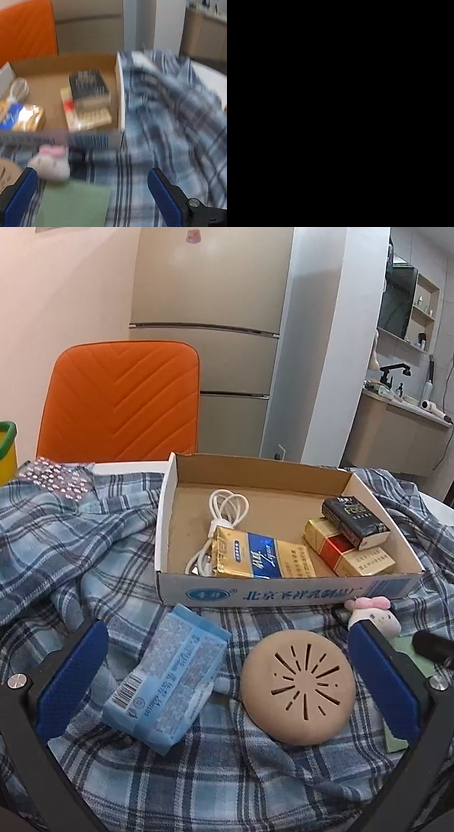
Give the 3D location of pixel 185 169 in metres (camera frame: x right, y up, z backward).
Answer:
(0.091, -0.066, -0.175)

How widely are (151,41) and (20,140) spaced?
3.911 ft

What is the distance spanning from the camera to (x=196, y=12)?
90.5cm

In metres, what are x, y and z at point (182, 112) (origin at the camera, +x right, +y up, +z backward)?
(0.101, 0.003, -0.216)

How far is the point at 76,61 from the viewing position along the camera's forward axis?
0.298 meters

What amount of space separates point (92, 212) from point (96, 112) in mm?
123

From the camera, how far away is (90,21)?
860 millimetres

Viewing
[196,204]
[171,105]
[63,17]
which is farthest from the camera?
[63,17]

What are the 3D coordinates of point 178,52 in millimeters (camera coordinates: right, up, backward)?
(538, 500, -1165)

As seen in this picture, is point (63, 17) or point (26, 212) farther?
point (63, 17)

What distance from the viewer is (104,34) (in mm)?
935

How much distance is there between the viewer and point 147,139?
0.201m

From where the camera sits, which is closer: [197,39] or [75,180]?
[75,180]

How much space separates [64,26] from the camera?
2.779ft

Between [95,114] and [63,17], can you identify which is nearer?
[95,114]

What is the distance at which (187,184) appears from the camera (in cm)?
15.8

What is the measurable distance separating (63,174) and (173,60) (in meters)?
0.329

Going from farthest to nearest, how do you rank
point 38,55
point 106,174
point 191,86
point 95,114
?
point 38,55 → point 191,86 → point 95,114 → point 106,174

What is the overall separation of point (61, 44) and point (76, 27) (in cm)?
15.6

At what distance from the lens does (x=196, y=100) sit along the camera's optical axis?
214 mm

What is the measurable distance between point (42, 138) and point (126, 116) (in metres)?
0.124

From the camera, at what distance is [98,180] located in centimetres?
16.7

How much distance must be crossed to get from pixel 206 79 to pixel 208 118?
19.0cm
